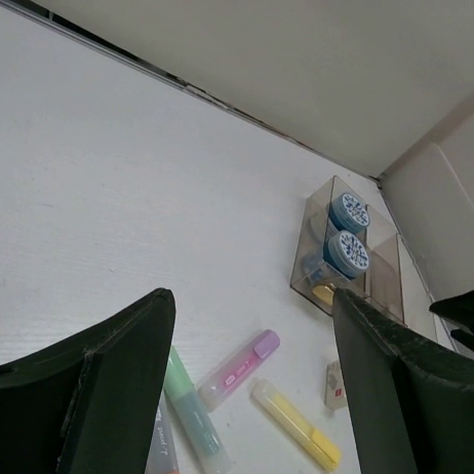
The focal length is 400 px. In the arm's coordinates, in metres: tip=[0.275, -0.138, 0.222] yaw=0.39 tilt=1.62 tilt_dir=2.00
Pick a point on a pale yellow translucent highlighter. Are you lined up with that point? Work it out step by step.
Pale yellow translucent highlighter: at (312, 440)
Where the gripper would land if it went straight down: (68, 442)
Gap right in the picture ≈ 0.226 m
Gap up in the picture ≈ 0.043 m
Picture right, in the arm's axes = (cos(yaw), sin(yaw)) = (cos(0.39), sin(0.39)) = (0.925, 0.380)
Picture up, in the arm's axes = (-sin(yaw), cos(yaw)) = (-0.380, 0.925)
Move = gap right × picture right + gap up × picture up = 0.226 × (0.925, 0.380) + 0.043 × (-0.380, 0.925) = (0.193, 0.126) m
Target = tip + move = (0.275, -0.138) + (0.193, 0.126) = (0.468, -0.012) m
Distance to move = √(0.193² + 0.126²) = 0.230 m
Lined up (within 0.02 m)? 0.230 ≥ 0.02, so no
